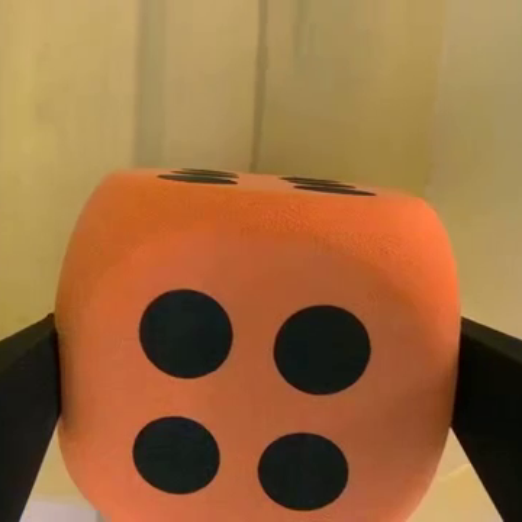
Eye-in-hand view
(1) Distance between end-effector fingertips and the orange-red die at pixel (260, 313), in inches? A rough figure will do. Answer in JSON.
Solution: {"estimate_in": 1}
